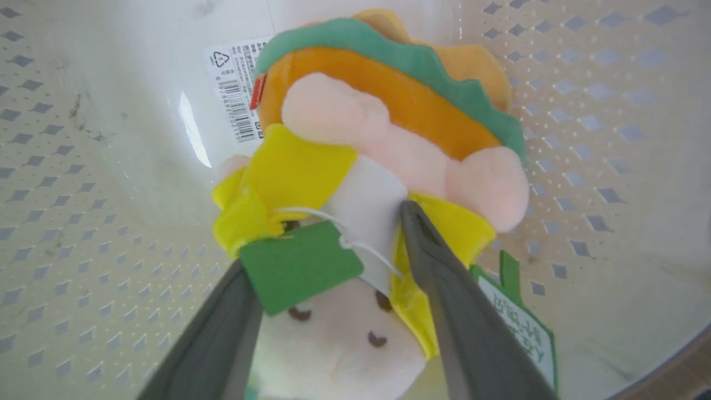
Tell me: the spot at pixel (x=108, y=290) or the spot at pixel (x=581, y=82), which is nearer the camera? spot at pixel (x=581, y=82)
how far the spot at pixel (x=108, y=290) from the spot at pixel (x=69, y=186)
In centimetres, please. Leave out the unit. 6.4
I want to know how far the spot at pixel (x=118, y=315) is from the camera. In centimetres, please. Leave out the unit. 14.3
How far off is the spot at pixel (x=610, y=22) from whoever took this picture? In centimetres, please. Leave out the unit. 9.4
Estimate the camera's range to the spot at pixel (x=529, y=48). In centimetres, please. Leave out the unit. 13.1
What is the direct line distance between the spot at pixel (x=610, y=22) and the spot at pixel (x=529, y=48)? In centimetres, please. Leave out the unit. 4.0
